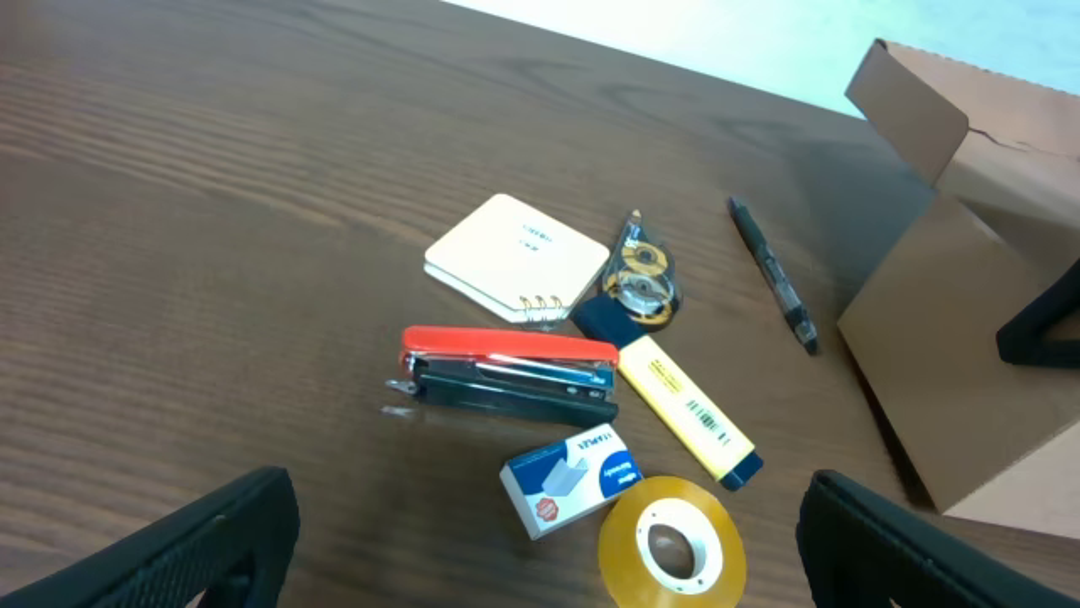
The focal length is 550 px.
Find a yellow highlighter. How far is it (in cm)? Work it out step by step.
Position in the image: (718, 445)
Edges: (583, 302), (749, 477)
Size in pixels = √((749 − 583)² + (477 − 302)²) = 241 px
Actual size ≈ 11.5 cm
Distance = focal length × actual size / size in pixels = 550 × 11.5 / 241 = 26.2 cm
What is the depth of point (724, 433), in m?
0.254
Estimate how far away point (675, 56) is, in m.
0.567
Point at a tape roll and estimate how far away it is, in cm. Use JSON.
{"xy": [665, 500], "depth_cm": 22.1}
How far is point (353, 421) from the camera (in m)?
0.232
